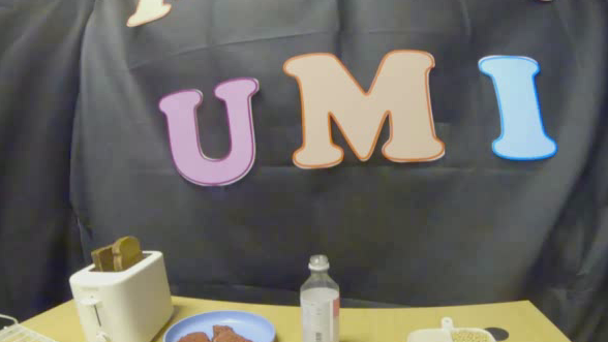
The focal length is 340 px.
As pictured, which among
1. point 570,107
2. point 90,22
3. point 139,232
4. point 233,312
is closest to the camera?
point 233,312

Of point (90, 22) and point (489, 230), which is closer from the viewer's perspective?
point (489, 230)

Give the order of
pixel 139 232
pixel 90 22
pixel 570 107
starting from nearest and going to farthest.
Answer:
1. pixel 570 107
2. pixel 139 232
3. pixel 90 22

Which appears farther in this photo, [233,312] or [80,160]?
[80,160]

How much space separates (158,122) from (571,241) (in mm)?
1162

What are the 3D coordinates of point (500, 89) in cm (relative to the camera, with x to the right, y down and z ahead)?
(48.2, -25.7, 72.3)

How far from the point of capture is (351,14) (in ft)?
2.73

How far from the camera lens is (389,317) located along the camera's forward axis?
1.922ft

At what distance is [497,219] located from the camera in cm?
68.2

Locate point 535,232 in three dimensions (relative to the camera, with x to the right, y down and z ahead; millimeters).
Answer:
(539, 137, 645)

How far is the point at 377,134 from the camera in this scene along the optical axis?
2.547 feet

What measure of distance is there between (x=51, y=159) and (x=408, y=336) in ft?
3.82

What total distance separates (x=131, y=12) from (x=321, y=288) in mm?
1222

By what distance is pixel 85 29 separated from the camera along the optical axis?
1033 mm

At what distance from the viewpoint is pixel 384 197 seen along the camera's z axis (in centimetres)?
75.9

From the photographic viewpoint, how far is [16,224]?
2.442ft

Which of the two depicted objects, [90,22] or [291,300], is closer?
[291,300]

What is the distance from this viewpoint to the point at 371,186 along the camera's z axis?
30.25 inches

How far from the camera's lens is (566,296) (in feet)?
1.97

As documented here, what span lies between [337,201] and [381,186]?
0.11 metres

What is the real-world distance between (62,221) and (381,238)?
0.99 meters

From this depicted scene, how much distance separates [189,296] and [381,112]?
0.76m

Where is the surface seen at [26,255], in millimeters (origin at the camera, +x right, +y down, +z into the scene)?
(-861, 246, 755)
